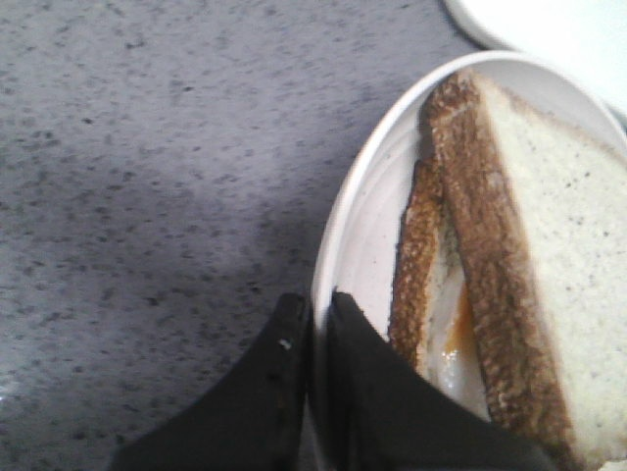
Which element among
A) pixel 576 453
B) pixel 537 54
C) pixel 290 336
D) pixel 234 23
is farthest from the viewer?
pixel 537 54

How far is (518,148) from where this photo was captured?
0.152 m

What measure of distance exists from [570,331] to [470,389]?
0.129ft

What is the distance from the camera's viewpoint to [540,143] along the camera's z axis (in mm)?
160

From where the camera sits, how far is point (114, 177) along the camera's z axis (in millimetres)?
153

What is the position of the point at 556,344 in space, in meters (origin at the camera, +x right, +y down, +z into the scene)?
(0.066, 0.036, 0.133)

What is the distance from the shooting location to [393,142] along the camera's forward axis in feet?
0.530

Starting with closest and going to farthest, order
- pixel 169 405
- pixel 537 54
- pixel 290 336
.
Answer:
1. pixel 290 336
2. pixel 169 405
3. pixel 537 54

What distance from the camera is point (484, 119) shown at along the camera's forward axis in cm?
15.0

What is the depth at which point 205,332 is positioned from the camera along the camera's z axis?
6.12 inches

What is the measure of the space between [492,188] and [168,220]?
10.2 centimetres

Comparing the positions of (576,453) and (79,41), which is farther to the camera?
(79,41)

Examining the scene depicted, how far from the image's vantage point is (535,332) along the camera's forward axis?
131mm

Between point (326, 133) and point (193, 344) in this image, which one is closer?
point (193, 344)

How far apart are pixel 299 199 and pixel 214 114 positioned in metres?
0.043

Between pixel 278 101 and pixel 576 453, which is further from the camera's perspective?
pixel 278 101

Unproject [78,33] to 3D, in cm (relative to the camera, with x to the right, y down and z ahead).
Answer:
(-7.6, -5.8, 15.6)

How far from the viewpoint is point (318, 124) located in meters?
0.187

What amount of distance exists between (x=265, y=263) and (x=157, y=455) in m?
0.109

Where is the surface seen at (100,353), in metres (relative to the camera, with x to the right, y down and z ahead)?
(-0.063, 0.041, 0.142)

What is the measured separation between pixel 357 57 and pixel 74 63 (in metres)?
0.107

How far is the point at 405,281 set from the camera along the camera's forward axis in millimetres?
159

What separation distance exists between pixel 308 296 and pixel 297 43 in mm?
99
